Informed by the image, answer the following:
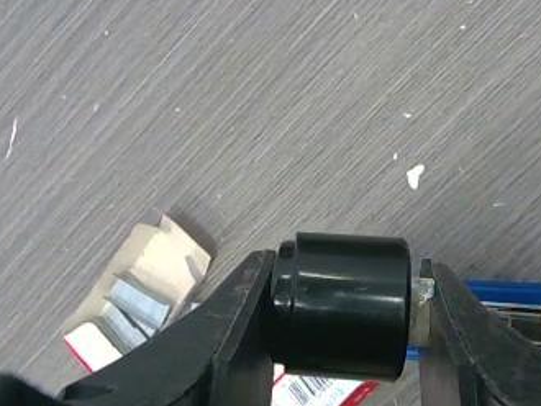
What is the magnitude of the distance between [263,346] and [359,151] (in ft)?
0.571

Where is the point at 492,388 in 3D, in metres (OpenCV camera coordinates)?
(0.026, 0.022, 0.072)

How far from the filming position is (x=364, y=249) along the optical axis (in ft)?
0.439

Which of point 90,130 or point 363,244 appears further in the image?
point 90,130

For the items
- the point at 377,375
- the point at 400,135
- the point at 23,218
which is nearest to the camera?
the point at 377,375

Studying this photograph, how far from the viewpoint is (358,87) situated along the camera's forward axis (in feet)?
0.944

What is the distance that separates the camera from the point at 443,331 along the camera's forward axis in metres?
0.098

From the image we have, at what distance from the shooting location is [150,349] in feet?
0.310

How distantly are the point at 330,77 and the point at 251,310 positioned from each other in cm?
20.1

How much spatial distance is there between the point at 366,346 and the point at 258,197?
0.594 ft

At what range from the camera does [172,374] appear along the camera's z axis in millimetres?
84

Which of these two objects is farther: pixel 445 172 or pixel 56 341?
pixel 56 341

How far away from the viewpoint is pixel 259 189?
0.304 meters

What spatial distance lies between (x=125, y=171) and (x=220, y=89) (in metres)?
0.067

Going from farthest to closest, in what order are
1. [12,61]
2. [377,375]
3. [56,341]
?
[12,61], [56,341], [377,375]

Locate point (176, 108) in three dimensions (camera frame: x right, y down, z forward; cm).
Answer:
(-4.7, -4.8, 33.5)

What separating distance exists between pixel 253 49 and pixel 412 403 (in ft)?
0.592

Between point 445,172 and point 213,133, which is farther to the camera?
point 213,133

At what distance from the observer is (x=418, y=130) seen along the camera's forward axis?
271 millimetres

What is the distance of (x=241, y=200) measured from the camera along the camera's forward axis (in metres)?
0.308

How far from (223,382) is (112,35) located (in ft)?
1.017

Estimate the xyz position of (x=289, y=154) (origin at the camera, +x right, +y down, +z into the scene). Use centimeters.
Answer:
(0.9, -2.2, 29.9)

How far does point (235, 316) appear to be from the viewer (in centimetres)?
10.8
